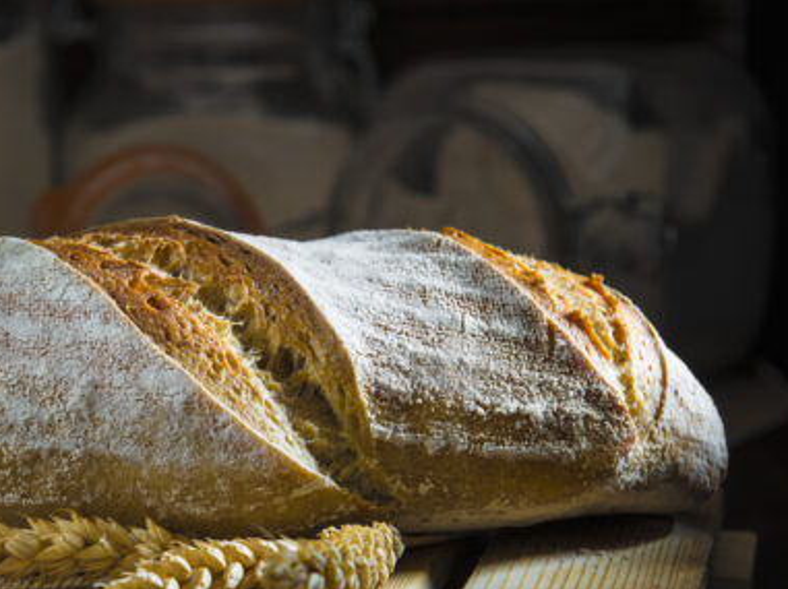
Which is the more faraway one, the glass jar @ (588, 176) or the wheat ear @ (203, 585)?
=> the glass jar
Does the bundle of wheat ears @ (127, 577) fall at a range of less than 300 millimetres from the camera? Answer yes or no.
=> no
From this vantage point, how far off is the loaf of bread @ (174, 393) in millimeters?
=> about 580 millimetres
